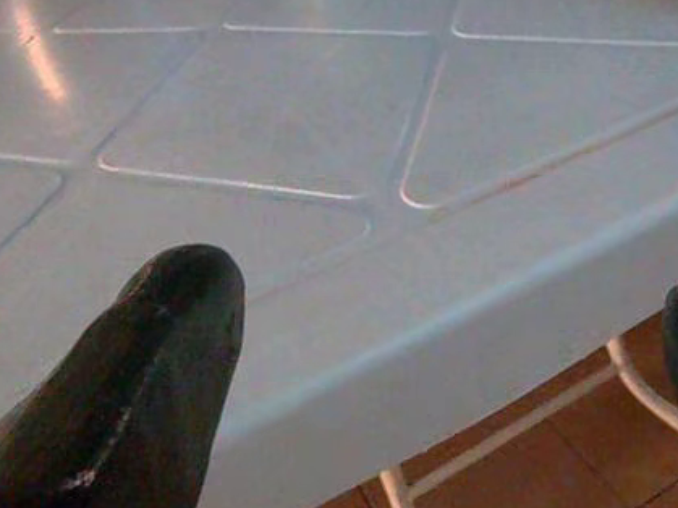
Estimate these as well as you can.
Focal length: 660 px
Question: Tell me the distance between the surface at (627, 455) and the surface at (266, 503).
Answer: 79.3 cm

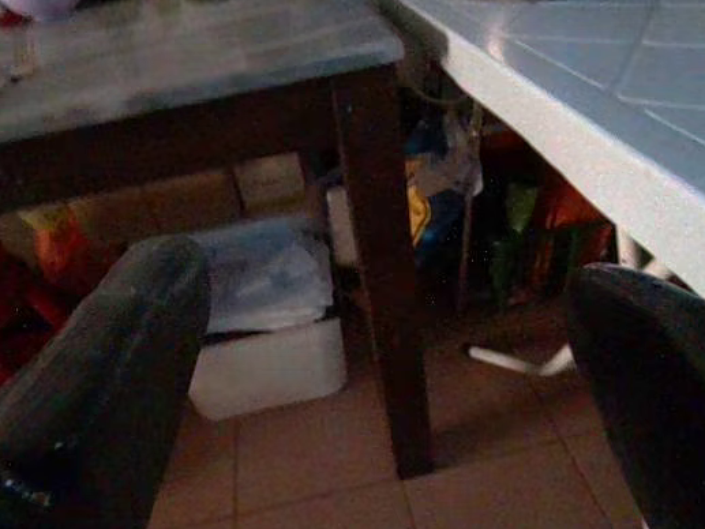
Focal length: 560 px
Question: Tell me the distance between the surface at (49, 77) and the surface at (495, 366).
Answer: 82.4 cm

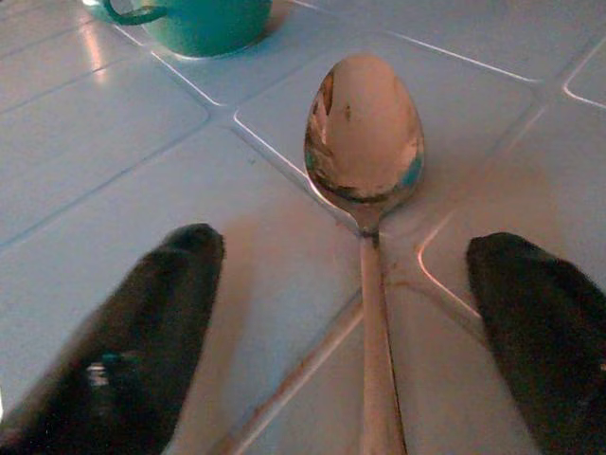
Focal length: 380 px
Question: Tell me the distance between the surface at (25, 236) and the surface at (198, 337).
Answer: 8.5 cm

